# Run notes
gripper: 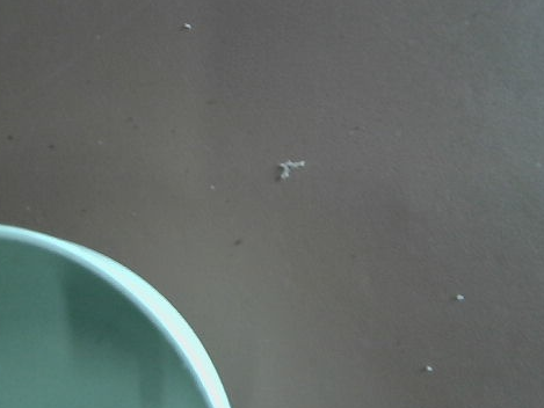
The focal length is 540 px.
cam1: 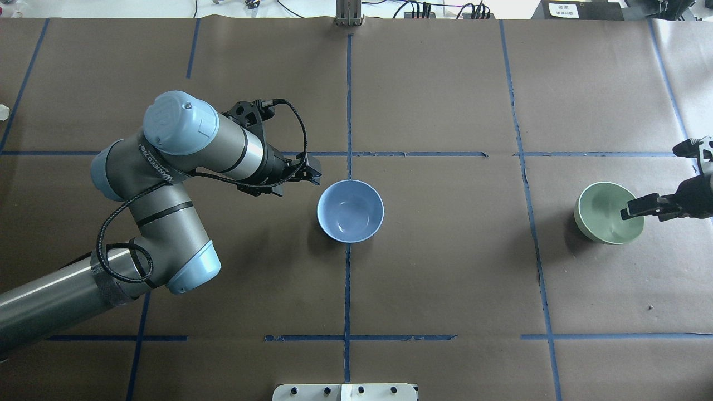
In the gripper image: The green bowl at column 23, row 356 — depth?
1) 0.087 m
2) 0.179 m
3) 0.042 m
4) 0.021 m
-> 2)
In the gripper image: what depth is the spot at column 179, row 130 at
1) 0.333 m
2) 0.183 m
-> 2)
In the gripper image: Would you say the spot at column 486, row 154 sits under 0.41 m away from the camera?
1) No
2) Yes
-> 2)
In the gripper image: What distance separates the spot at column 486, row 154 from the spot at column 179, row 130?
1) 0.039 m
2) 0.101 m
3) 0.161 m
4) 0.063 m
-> 2)
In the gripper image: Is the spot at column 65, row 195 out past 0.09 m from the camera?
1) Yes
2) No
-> 1)
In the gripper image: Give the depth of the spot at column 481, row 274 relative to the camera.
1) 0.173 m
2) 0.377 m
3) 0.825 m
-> 1)
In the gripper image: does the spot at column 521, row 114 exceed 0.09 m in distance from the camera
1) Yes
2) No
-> 1)
